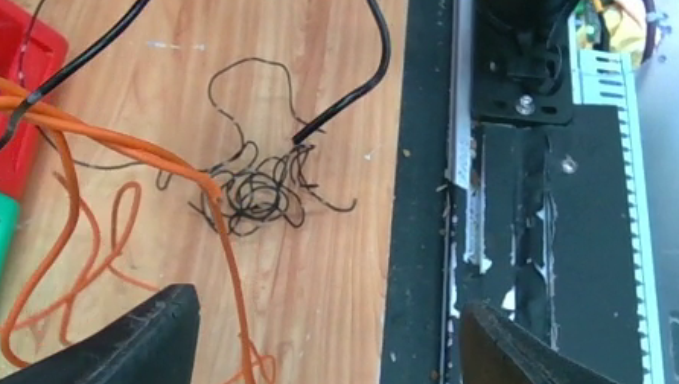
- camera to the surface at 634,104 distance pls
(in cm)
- around 47 cm
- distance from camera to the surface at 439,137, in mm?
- around 458 mm
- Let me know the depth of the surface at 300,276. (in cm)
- around 40 cm
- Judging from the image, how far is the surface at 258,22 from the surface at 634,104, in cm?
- around 28 cm
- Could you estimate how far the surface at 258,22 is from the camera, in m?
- around 0.49 m
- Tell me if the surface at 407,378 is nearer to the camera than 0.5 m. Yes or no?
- yes
